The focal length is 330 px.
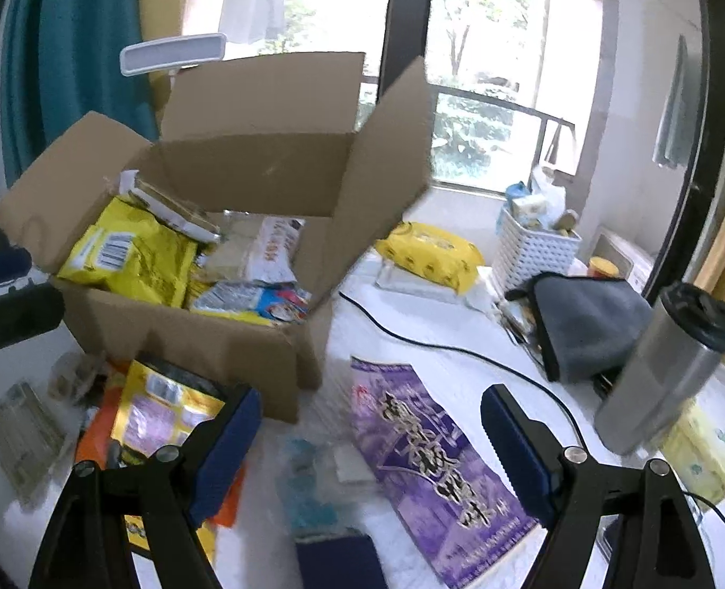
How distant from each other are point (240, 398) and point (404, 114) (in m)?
0.179

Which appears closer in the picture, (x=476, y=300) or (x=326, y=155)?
(x=326, y=155)

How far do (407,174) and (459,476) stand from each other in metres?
0.204

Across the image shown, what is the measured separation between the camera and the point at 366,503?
190mm

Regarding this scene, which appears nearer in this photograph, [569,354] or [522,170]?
[569,354]

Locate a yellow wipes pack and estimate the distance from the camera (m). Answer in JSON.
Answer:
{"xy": [429, 253], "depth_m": 0.417}

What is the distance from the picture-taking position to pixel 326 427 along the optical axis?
0.849ft

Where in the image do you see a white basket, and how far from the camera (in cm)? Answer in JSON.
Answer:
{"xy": [535, 248], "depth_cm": 37.8}

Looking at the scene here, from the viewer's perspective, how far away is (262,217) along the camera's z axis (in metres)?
0.370

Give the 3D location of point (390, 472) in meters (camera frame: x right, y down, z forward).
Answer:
(0.018, 0.121, 0.197)

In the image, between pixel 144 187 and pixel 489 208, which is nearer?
pixel 144 187

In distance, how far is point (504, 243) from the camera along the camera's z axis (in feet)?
1.431

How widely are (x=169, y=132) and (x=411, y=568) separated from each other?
51.3 cm

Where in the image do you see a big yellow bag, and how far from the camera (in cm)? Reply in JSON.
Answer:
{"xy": [131, 253], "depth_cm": 22.0}

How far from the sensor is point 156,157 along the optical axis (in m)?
0.340

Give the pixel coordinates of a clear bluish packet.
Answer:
(312,475)

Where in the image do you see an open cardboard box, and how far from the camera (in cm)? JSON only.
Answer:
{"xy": [180, 333], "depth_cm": 20.0}

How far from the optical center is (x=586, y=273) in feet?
1.449

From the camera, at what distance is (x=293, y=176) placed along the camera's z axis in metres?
0.368

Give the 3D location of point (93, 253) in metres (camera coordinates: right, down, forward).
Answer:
(-0.221, -0.034, 0.198)

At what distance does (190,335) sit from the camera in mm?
198

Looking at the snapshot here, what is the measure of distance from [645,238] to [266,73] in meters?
2.440

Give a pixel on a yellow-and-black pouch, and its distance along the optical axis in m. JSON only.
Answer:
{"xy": [159, 418], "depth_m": 0.200}
